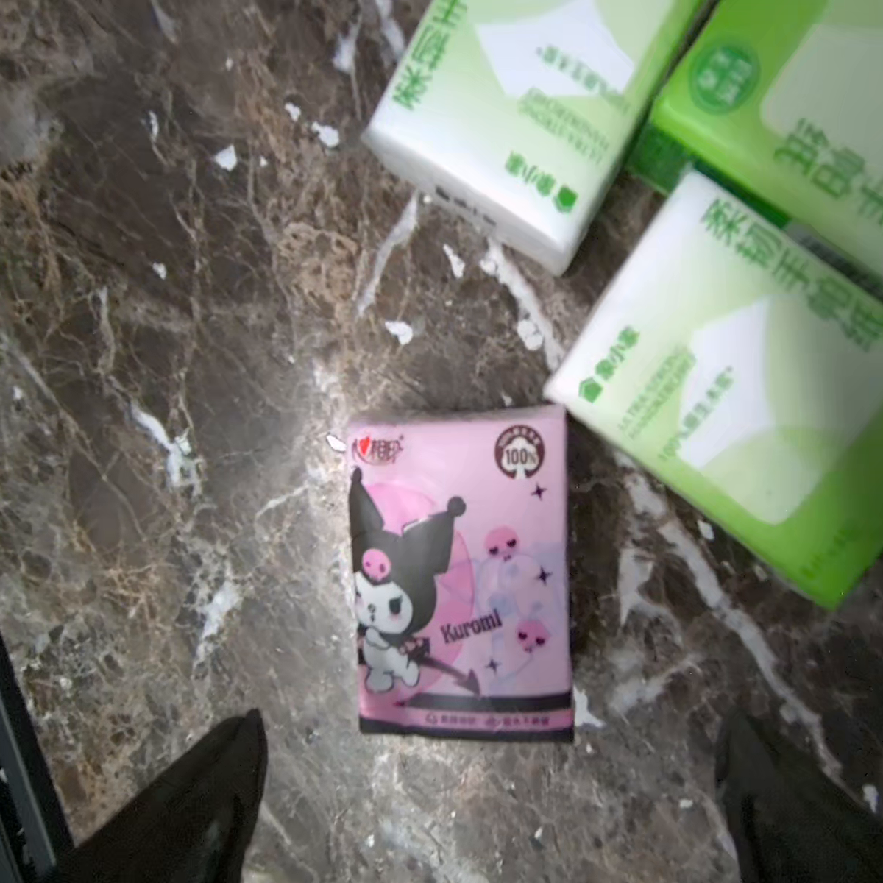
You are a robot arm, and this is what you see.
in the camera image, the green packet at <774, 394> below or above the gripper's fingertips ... Above.
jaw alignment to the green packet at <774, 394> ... Right 2 inches / up 2 inches.
